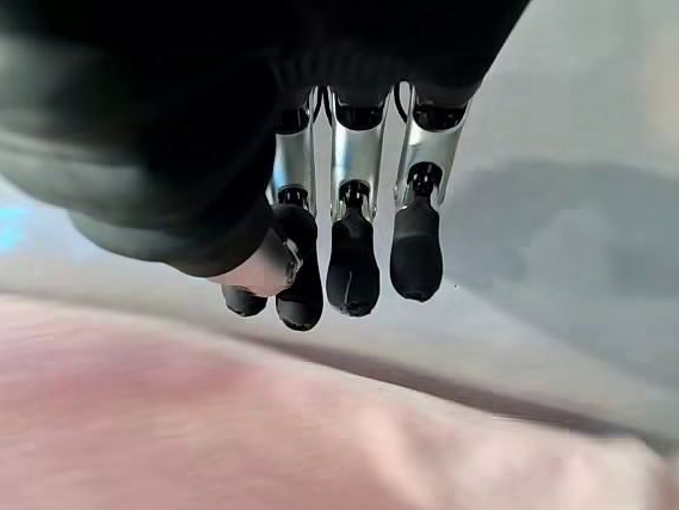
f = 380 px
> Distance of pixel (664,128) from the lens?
189 mm
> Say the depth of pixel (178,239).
67 mm
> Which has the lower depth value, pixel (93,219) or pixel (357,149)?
Pixel (93,219)
